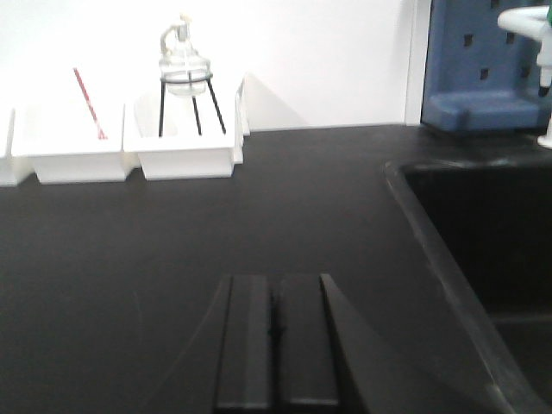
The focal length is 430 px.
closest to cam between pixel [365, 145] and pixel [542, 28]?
pixel [542, 28]
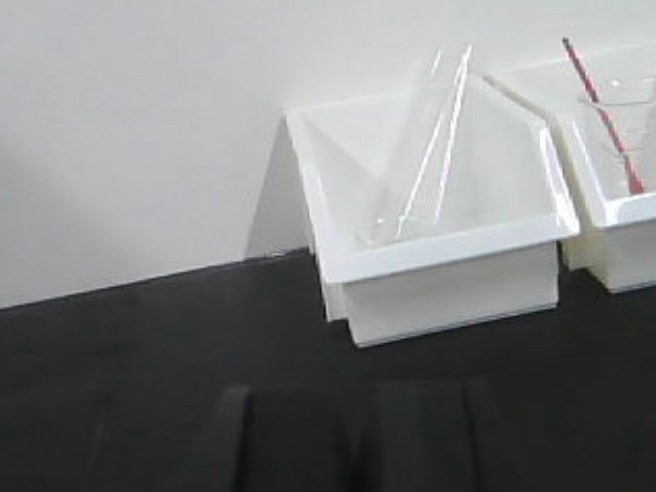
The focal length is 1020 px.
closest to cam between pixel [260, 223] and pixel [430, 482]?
pixel [430, 482]
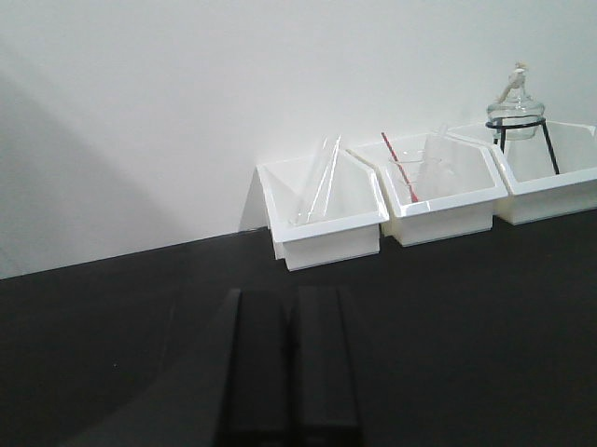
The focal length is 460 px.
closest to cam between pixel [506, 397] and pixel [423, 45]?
pixel [506, 397]
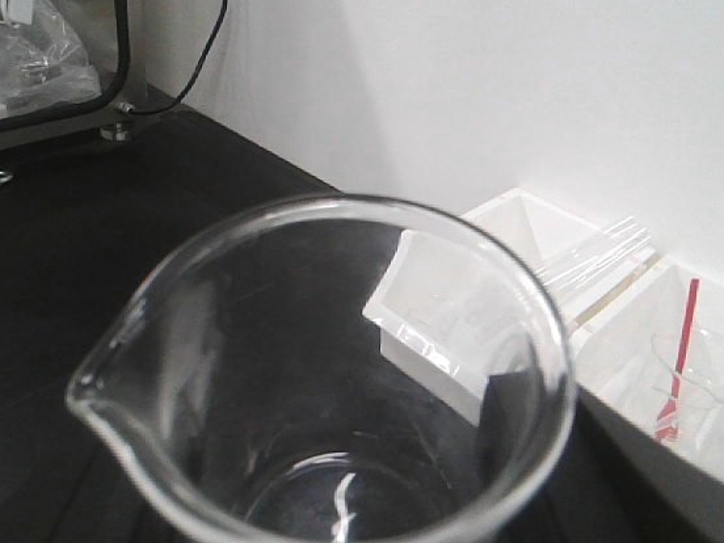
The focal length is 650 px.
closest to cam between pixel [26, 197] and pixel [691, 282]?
pixel [691, 282]
